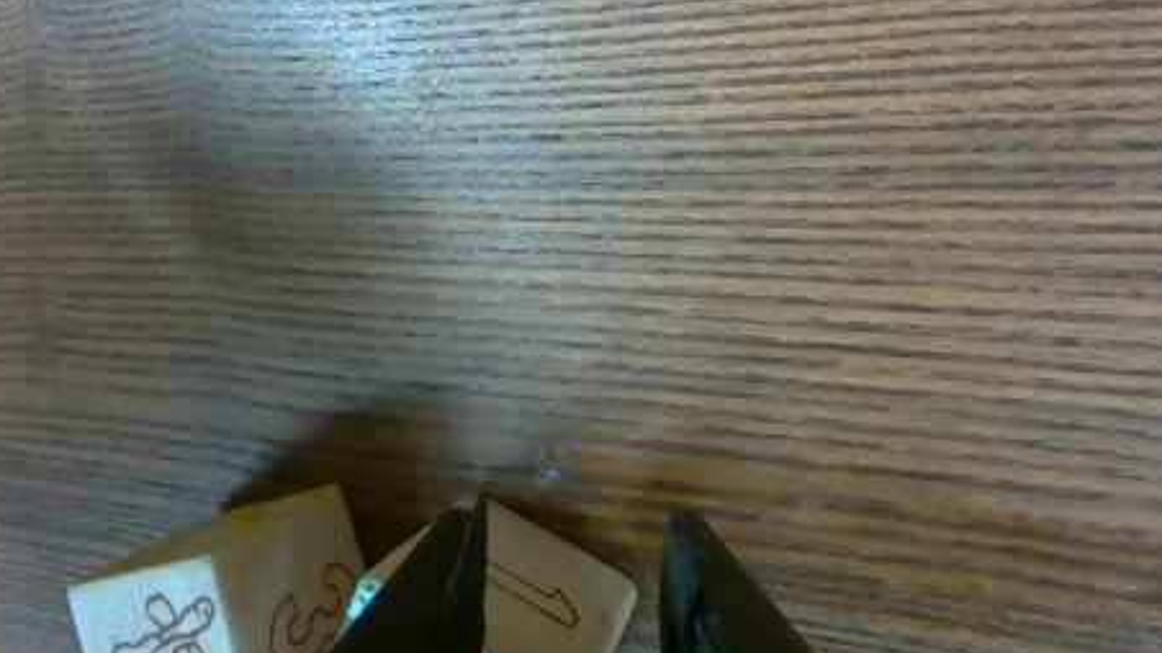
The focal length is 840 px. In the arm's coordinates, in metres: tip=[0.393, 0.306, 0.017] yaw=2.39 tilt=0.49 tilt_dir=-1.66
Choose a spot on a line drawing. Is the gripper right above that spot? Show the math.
Line drawing: at (170, 651)
Spot straight below the gripper: (631, 475)
Gap right in the image ~ -0.057 m
Gap up in the image ~ -0.023 m
Image right, in the arm's axes = (cos(yaw), sin(yaw)) = (cos(2.39), sin(2.39)) = (-0.731, 0.683)
Image up, in the arm's axes = (-sin(yaw), cos(yaw)) = (-0.683, -0.731)
Move = gap right * image right + gap up * image up = -0.057 * (-0.731, 0.683) + (-0.023) * (-0.683, -0.731) = (0.057, -0.022) m
New position = tip + move = (0.393, 0.306) + (0.057, -0.022) = (0.450, 0.284) m
Distance to move = sqrt(0.057**2 + (-0.022)**2) = 0.061 m
Lined up (within 0.02 m)? 0.061 >= 0.02, so no
